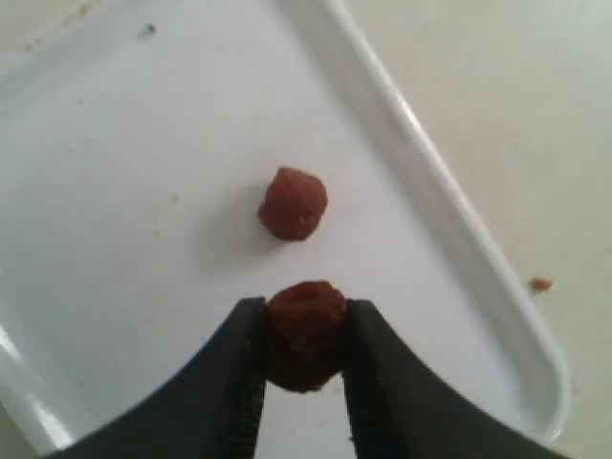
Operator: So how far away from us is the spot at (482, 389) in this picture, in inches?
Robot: 8.6 in
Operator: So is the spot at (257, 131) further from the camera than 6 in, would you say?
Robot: yep
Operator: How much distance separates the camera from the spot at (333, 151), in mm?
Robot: 208 mm
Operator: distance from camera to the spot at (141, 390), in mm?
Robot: 195 mm
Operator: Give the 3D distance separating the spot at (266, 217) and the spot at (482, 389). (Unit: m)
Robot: 0.130 m
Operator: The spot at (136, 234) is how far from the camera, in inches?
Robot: 7.7 in
